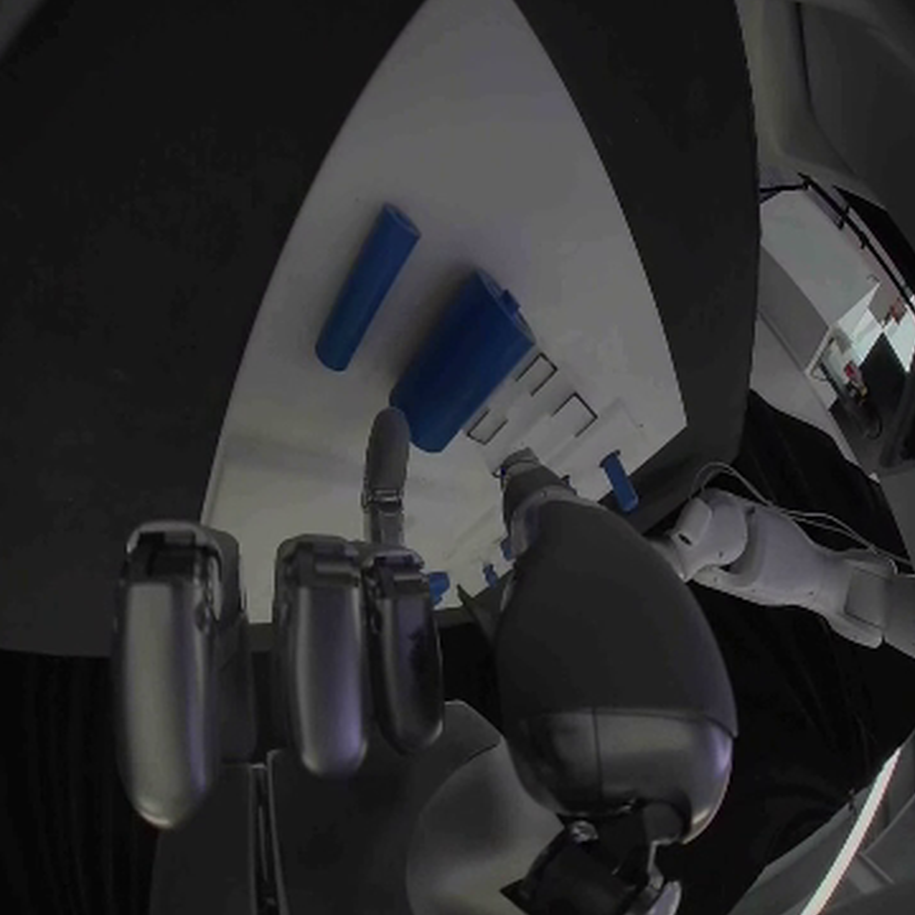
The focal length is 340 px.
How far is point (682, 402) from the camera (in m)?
0.28
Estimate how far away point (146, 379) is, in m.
0.10
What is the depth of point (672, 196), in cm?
12.0
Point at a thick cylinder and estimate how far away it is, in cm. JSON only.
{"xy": [463, 362], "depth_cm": 12.3}
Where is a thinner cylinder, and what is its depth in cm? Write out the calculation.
Position in the image: (367, 291)
Edges: (327, 367), (403, 215)
Span in the image = sqrt((403 - 327)^2 + (367 - 215)^2) = 170 px
Real span ≈ 5.0 cm
Distance from the camera = focal length * real span / span in the image = 340 * 5.0 / 170 = 10.0 cm
